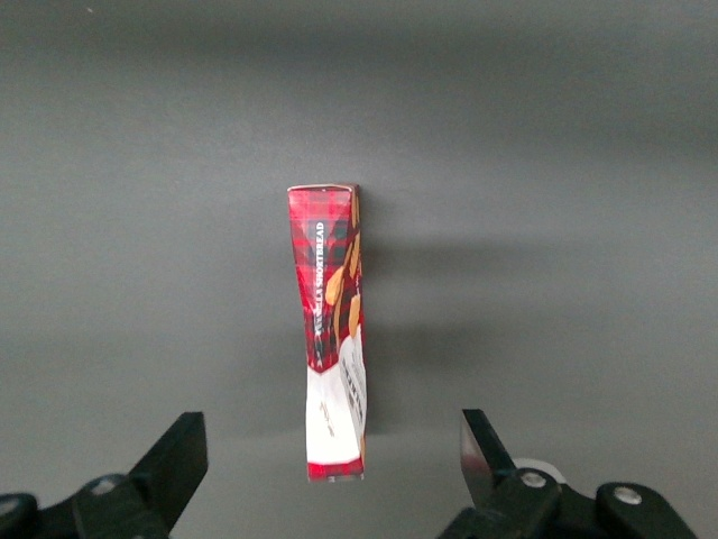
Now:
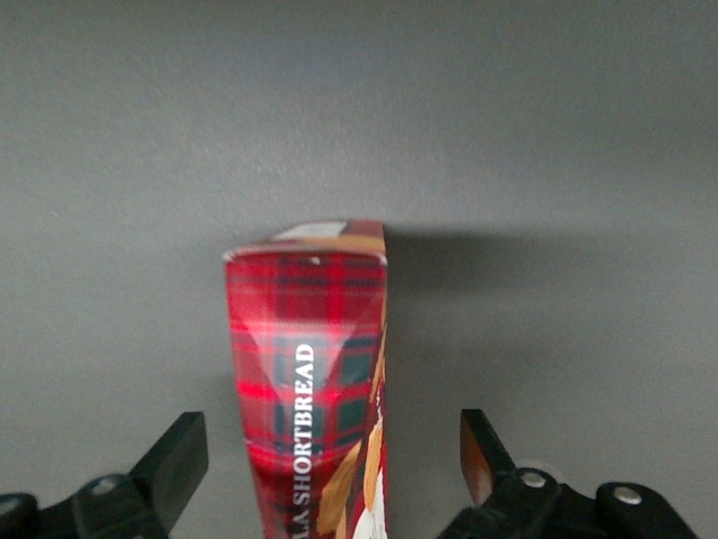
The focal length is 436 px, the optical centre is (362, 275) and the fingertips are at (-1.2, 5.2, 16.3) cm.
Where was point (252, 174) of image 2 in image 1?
[284, 159]
